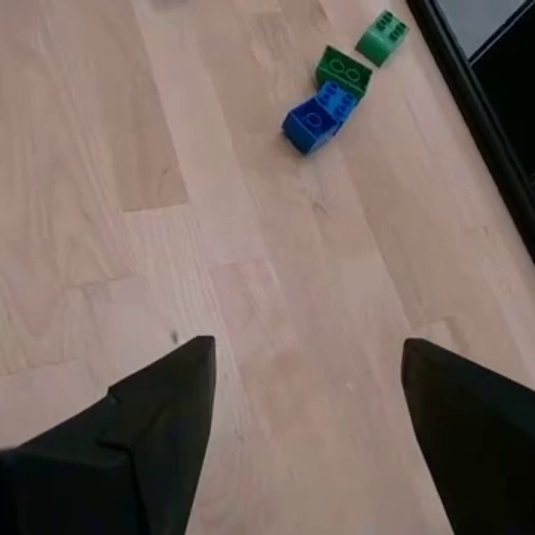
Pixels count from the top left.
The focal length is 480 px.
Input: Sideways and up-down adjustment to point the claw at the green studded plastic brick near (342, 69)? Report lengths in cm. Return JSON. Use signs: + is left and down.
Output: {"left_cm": -5.2, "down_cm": -7.4}
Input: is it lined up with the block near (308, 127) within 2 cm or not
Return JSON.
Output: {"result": false}
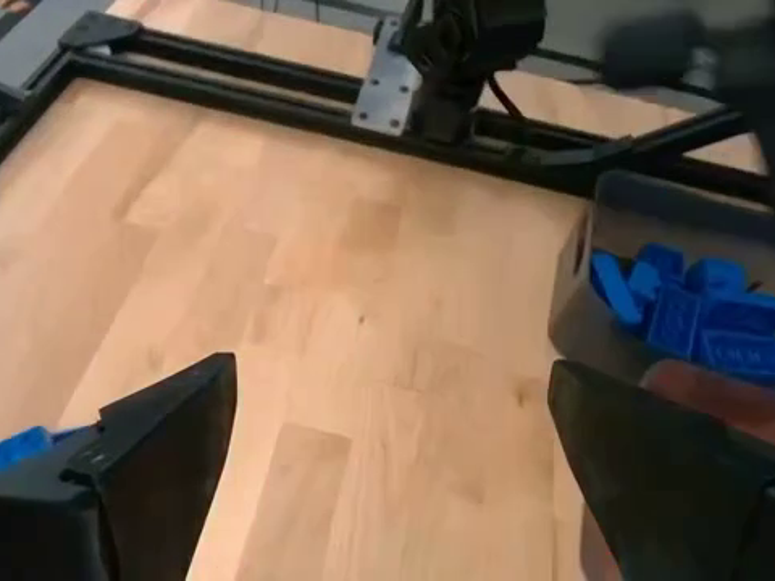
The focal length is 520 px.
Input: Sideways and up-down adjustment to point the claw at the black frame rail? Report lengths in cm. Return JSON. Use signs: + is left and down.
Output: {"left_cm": -17.5, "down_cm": -1.2}
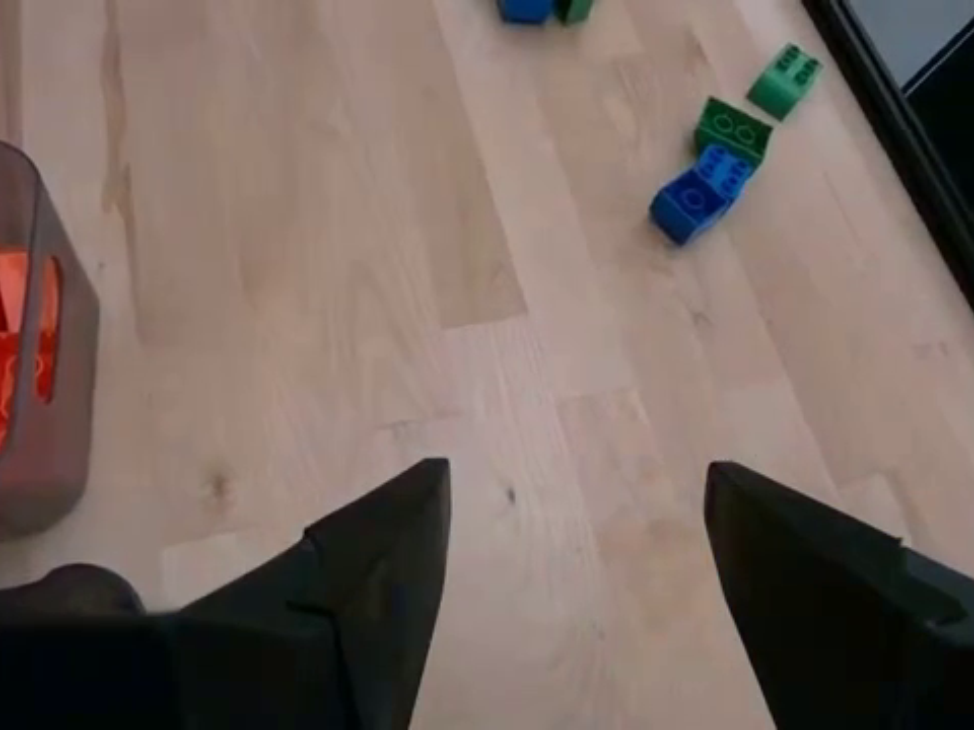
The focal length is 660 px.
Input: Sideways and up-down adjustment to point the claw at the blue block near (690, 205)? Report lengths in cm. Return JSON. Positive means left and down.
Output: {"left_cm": -8.5, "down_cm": -1.2}
